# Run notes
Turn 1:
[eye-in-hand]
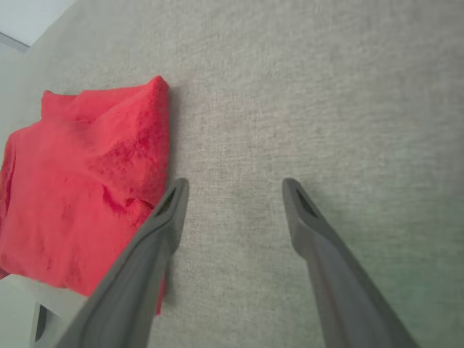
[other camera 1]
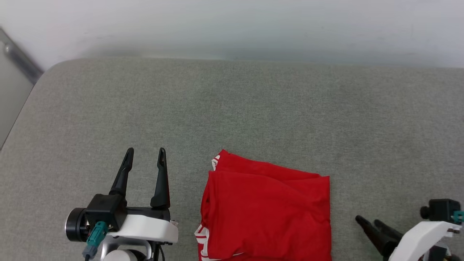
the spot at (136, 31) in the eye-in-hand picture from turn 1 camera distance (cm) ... 22
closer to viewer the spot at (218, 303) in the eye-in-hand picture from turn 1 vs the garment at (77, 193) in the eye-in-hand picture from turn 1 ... spot at (218, 303) in the eye-in-hand picture from turn 1
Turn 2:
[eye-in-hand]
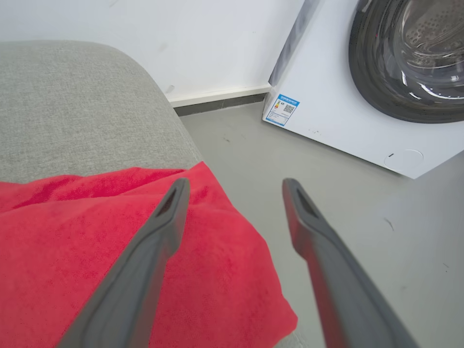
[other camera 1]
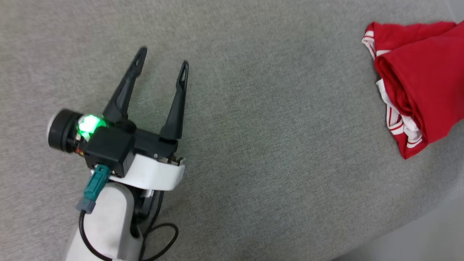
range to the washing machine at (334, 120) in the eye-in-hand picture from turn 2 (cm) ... 73
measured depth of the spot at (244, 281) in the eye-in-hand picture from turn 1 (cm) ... 12
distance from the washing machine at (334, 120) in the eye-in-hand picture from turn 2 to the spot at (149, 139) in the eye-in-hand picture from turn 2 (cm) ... 66
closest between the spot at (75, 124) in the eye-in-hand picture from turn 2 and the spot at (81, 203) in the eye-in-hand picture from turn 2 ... spot at (81, 203) in the eye-in-hand picture from turn 2
